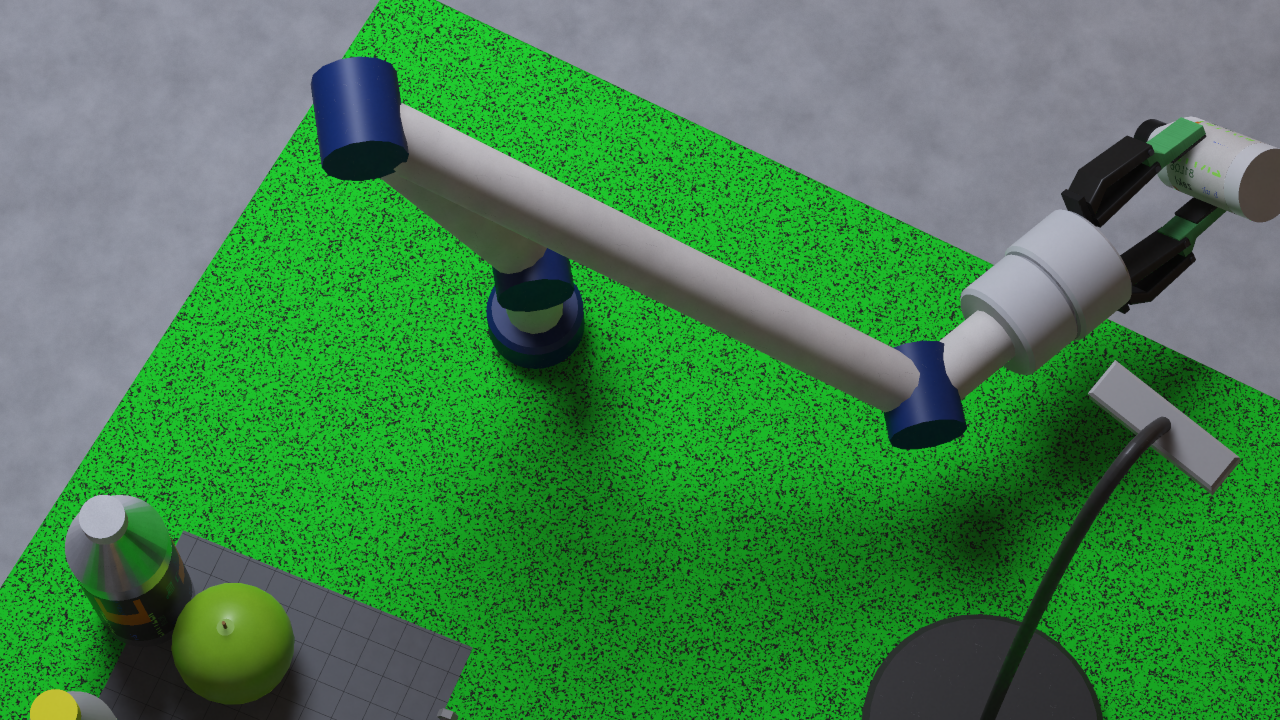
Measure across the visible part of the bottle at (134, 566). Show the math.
Actual size ≈ 6.7 cm
Endpoints: (84, 592), (175, 546)
Apparent size = √((175 − 84)² + (592 − 546)²) = 102 px
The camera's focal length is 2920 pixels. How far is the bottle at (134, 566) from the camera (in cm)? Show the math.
Depth = focal length × actual size / apparent size = 2920 × 6.7 / 102 = 191.8 cm
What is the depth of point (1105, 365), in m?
2.13
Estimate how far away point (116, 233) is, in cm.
309.4
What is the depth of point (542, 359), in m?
2.11
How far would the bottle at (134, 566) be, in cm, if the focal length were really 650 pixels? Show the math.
Depth = focal length × actual size / apparent size = 650 × 6.7 / 102 = 42.7 cm
